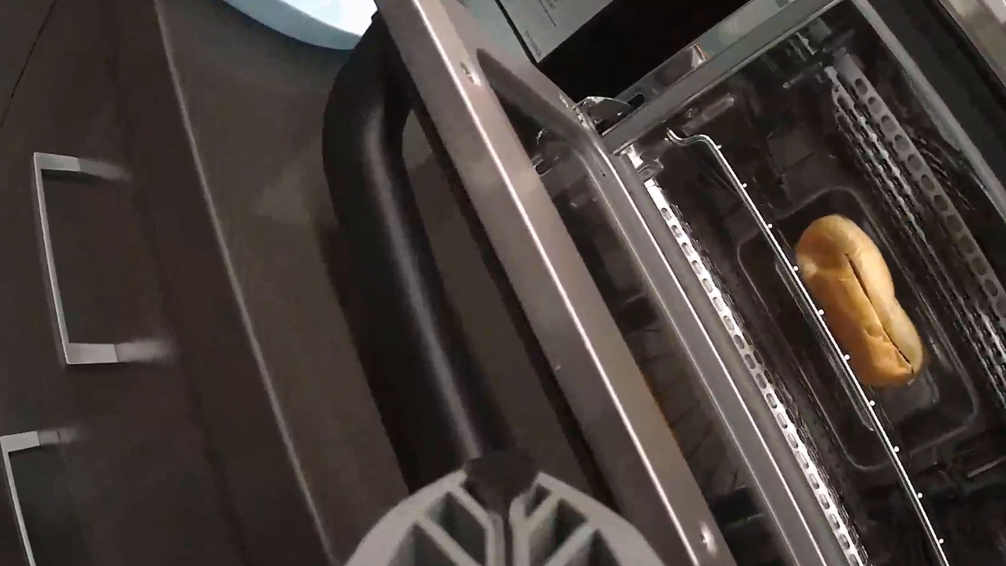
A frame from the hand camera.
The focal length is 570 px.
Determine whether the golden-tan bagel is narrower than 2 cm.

no

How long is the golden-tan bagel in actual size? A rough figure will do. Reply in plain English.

Maybe 10 cm.

